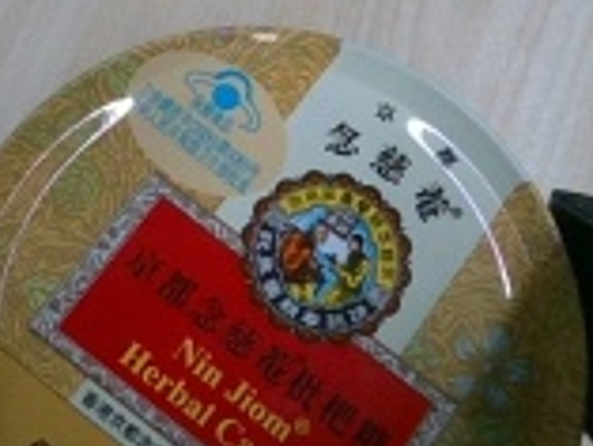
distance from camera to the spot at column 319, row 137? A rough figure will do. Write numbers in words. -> eight centimetres
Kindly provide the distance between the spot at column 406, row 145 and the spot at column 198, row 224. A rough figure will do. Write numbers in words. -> two centimetres
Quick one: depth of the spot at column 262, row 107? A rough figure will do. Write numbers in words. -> eight centimetres
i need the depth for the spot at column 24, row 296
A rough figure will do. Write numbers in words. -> eight centimetres
